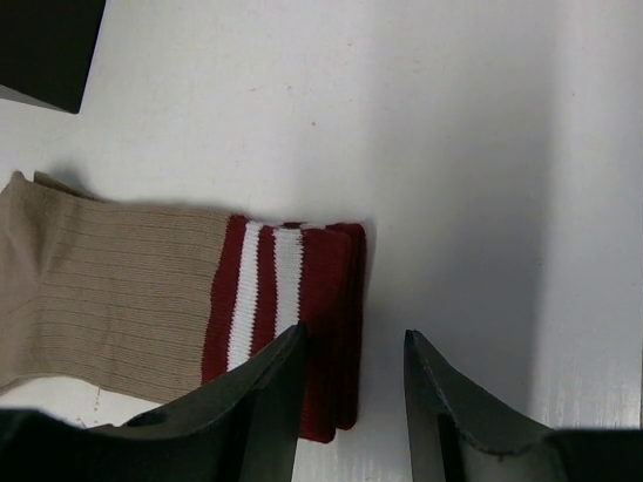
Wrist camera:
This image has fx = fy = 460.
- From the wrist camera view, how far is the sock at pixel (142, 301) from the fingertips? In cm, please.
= 9.9
